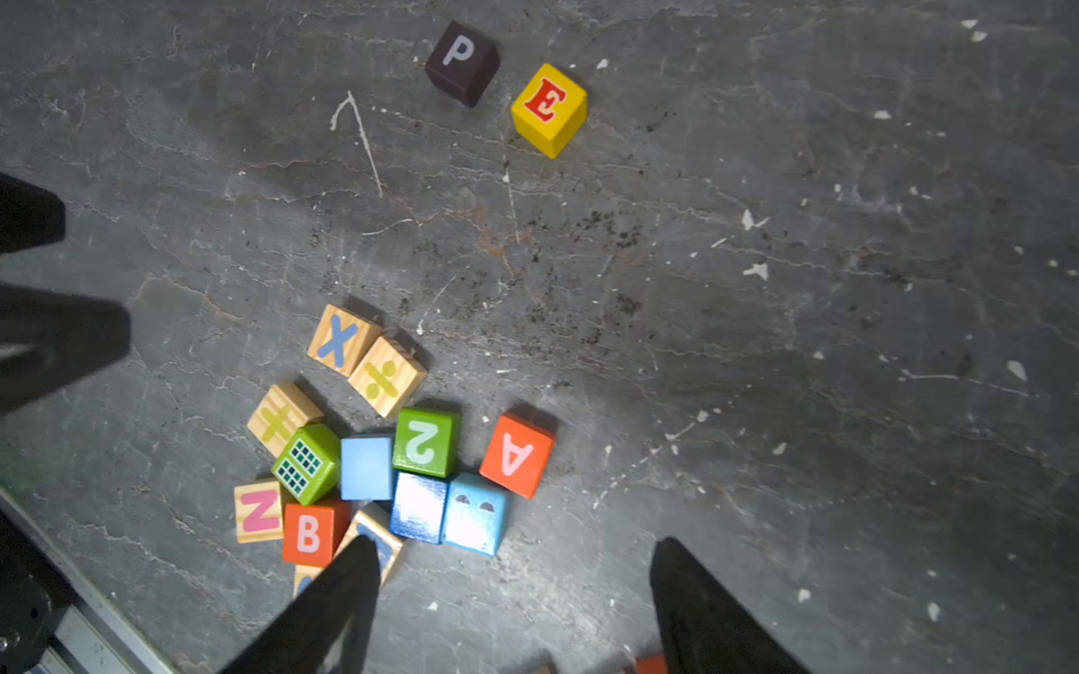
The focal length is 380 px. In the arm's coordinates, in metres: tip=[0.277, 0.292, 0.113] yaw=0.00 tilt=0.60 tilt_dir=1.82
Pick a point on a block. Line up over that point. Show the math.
Block: pixel (518, 452)
Spot straight below the gripper: (555, 464)
Gap right in the picture ≈ -0.017 m
Gap up in the picture ≈ 0.007 m
Picture right, in the arm's axes = (cos(yaw), sin(yaw)) = (cos(0.00), sin(0.00)) = (1.000, 0.000)
Picture up, in the arm's axes = (-sin(yaw), cos(yaw)) = (0.000, 1.000)
Move = gap right × picture right + gap up × picture up = -0.017 × (1.000, 0.000) + 0.007 × (0.000, 1.000) = (-0.017, 0.007) m
Target = tip + move = (0.277, 0.292) + (-0.017, 0.007) = (0.260, 0.299) m
Length of the move = √((-0.017)² + 0.007²) = 0.018 m
Lined up to begin with (within 0.02 m)? 0.018 < 0.02, so yes
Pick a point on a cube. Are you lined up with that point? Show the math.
Cube: pixel (474, 520)
Spot straight below the gripper: (555, 464)
Gap right in the picture ≈ -0.039 m
Gap up in the picture ≈ -0.024 m
Picture right, in the arm's axes = (cos(yaw), sin(yaw)) = (cos(0.00), sin(0.00)) = (1.000, 0.000)
Picture up, in the arm's axes = (-sin(yaw), cos(yaw)) = (0.000, 1.000)
Move = gap right × picture right + gap up × picture up = -0.039 × (1.000, 0.000) + (-0.024) × (0.000, 1.000) = (-0.039, -0.024) m
Target = tip + move = (0.277, 0.292) + (-0.039, -0.024) = (0.238, 0.268) m
Length of the move = √((-0.039)² + (-0.024)²) = 0.046 m
Lined up (within 0.02 m)? 0.046 ≥ 0.02, so no
